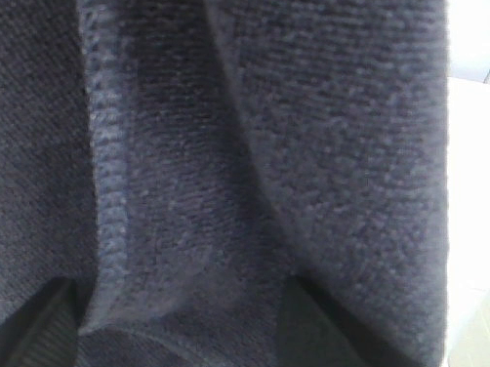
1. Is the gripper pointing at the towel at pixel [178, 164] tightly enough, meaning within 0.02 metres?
No
